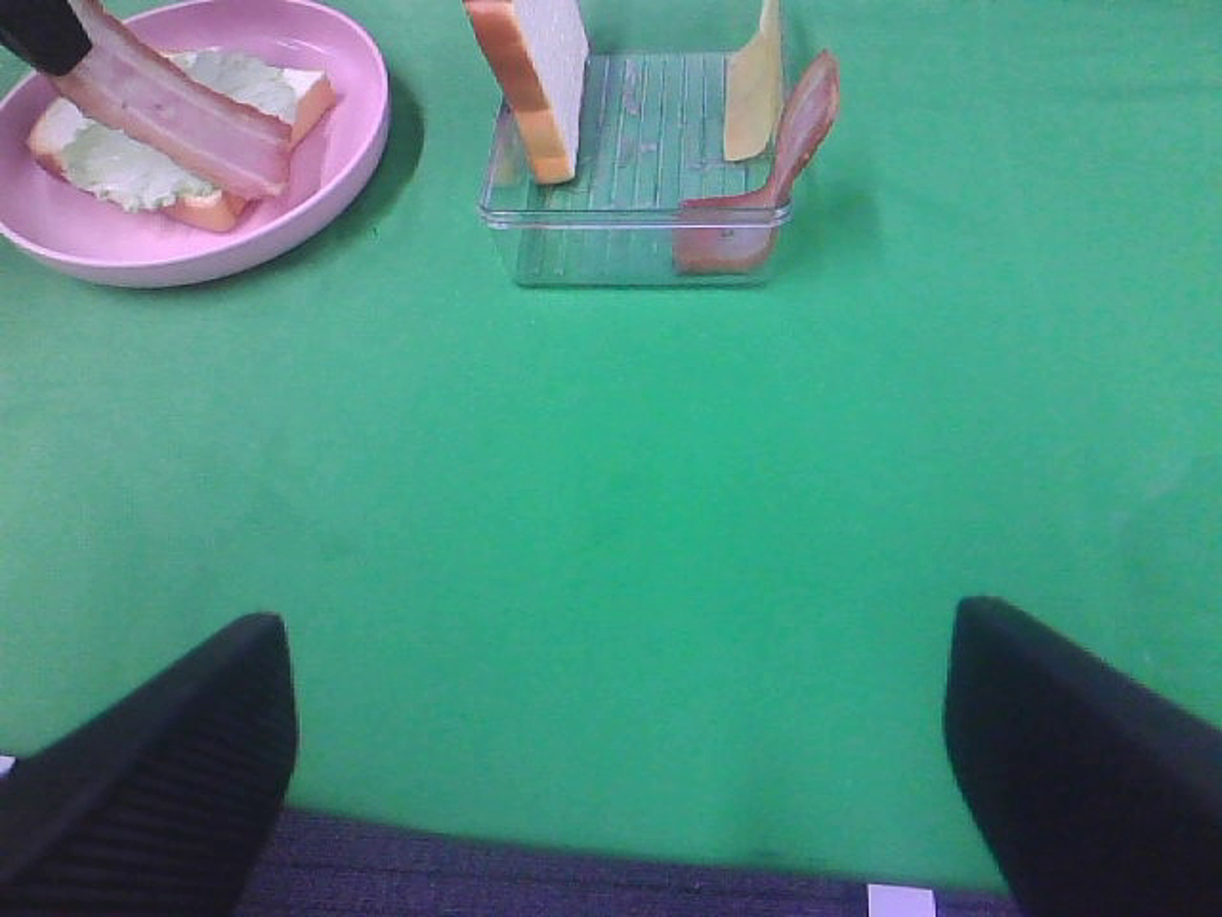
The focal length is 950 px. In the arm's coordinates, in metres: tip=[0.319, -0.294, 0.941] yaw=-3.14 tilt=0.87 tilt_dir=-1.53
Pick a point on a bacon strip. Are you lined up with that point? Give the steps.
Bacon strip: at (121, 85)
Where the gripper would land, going straight down: (622, 842)
Gap right in the image ~ -0.208 m
Gap up in the image ~ 0.290 m
Image right, in the arm's axes = (cos(yaw), sin(yaw)) = (cos(-3.14), sin(-3.14)) = (-1.000, -0.002)
Image up, in the arm's axes = (-sin(yaw), cos(yaw)) = (0.002, -1.000)
Move = gap right * image right + gap up * image up = -0.208 * (-1.000, -0.002) + 0.290 * (0.002, -1.000) = (0.209, -0.290) m
Goal = tip + move = (0.319, -0.294) + (0.209, -0.290) = (0.528, -0.584) m
Length of the move = sqrt(0.209**2 + (-0.290)**2) = 0.357 m
Lined up (within 0.02 m)? 0.357 >= 0.02, so no
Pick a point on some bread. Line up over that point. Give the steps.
Bread: at (531, 39)
Where the gripper would land, going straight down: (622, 842)
Gap right in the image ~ -0.036 m
Gap up in the image ~ 0.318 m
Image right, in the arm's axes = (cos(yaw), sin(yaw)) = (cos(-3.14), sin(-3.14)) = (-1.000, -0.002)
Image up, in the arm's axes = (-sin(yaw), cos(yaw)) = (0.002, -1.000)
Move = gap right * image right + gap up * image up = -0.036 * (-1.000, -0.002) + 0.318 * (0.002, -1.000) = (0.037, -0.318) m
Goal = tip + move = (0.319, -0.294) + (0.037, -0.318) = (0.356, -0.612) m
Length of the move = sqrt(0.037**2 + (-0.318)**2) = 0.320 m
Already lined up (within 0.02 m)? 0.320 >= 0.02, so no
